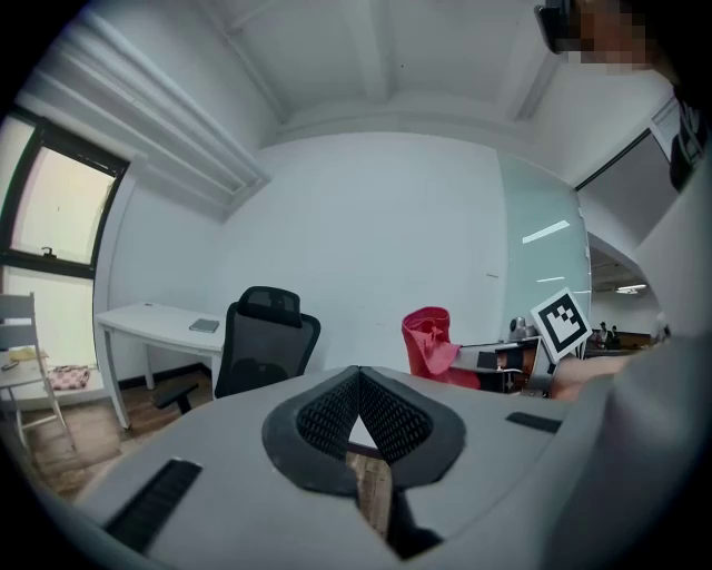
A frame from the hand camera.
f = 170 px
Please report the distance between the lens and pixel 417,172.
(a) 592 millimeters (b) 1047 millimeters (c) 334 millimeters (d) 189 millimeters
(b)
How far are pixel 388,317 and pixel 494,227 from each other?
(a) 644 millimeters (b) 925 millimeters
(b)
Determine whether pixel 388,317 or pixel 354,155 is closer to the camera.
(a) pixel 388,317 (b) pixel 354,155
(a)
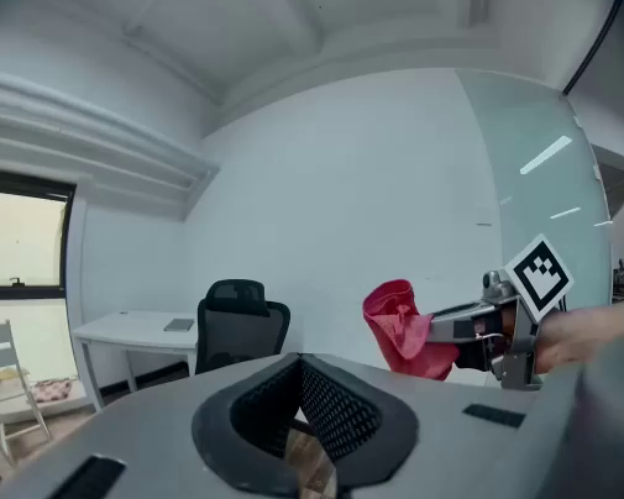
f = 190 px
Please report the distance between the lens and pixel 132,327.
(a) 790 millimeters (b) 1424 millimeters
(a)
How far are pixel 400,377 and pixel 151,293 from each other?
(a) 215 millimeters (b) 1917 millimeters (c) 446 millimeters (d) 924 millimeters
(b)
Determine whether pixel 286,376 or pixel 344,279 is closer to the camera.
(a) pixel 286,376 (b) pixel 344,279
(a)
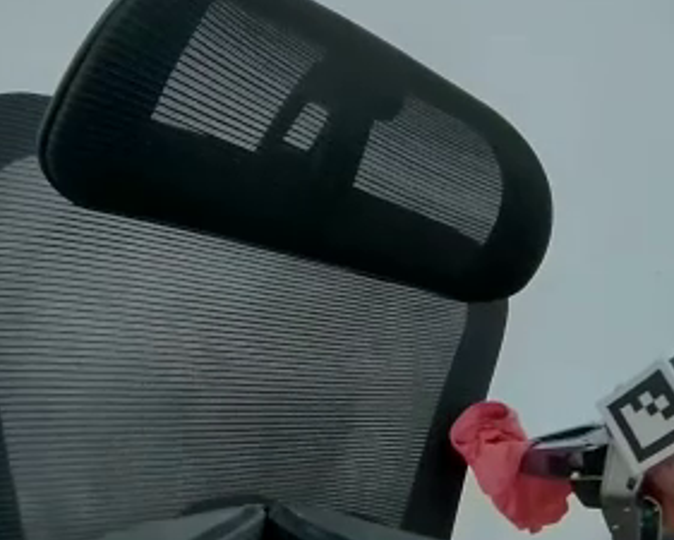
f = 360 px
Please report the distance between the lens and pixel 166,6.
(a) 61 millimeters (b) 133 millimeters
(b)
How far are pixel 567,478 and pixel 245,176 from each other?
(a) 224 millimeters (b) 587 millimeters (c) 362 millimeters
(c)
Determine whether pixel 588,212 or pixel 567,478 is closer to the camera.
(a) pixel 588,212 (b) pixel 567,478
(b)
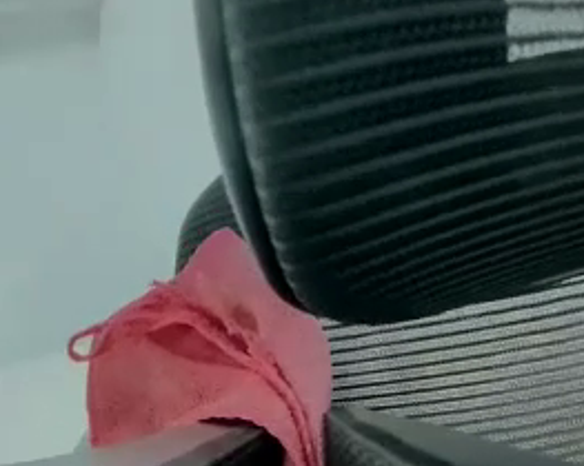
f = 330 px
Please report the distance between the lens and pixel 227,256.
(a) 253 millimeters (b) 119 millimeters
(b)
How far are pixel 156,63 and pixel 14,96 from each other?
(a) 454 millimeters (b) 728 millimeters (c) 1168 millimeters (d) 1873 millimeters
(a)
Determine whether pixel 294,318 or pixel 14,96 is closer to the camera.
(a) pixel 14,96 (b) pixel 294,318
(b)
